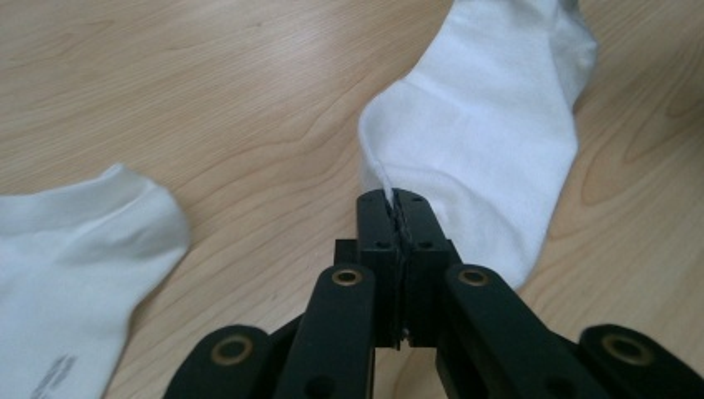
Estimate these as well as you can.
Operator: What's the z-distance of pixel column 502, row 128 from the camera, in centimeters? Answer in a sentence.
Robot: In this image, the depth of pixel column 502, row 128 is roughly 17.4 centimeters.
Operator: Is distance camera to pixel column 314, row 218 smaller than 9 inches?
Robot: yes
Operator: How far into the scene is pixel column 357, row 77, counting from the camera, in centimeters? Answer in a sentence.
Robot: From the lens, pixel column 357, row 77 is about 20.7 centimeters away.
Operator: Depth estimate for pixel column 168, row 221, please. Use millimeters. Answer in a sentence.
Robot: Pixel column 168, row 221 has a depth from the camera of 143 millimeters.
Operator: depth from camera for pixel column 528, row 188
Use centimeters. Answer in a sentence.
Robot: From the lens, pixel column 528, row 188 is about 16.1 centimeters away.
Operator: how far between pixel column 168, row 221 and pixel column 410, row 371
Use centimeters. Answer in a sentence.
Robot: Between pixel column 168, row 221 and pixel column 410, row 371, the distance is 10.9 centimeters.
